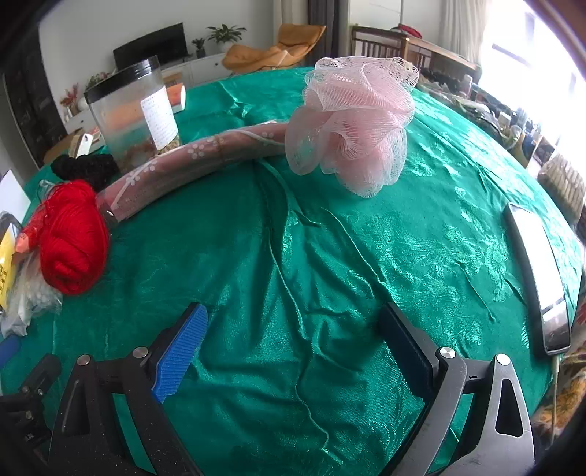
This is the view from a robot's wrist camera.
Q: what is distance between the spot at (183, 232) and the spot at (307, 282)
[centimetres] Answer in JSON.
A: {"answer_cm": 9.1}
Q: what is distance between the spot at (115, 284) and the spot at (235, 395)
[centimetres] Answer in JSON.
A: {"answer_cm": 11.0}
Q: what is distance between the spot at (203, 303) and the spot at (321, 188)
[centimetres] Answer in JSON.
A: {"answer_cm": 11.3}
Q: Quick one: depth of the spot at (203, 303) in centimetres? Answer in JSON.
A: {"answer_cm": 11.4}
